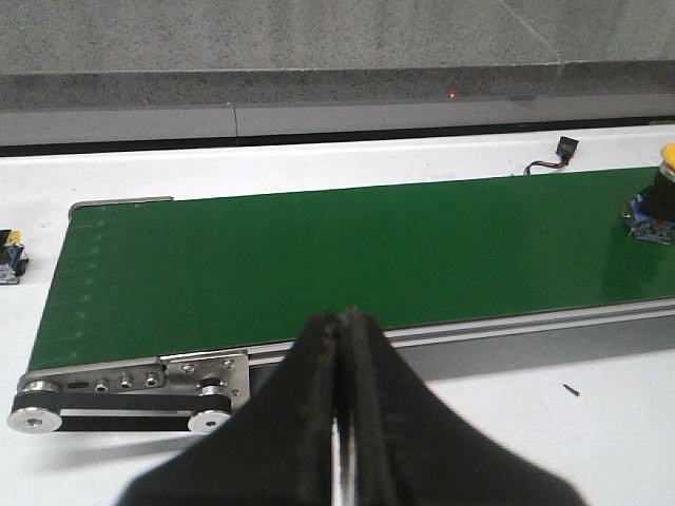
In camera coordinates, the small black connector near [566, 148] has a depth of 24.2 in.
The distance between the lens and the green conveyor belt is 14.2 in.
